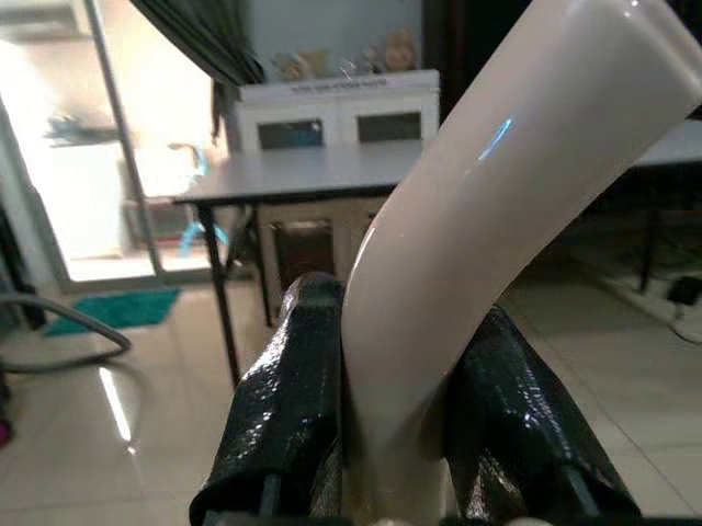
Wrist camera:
Q: Find the cream curved handle. Give the pixel, then the depth in cm.
A: [483, 229], 5.7 cm
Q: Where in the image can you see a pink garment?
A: Not found
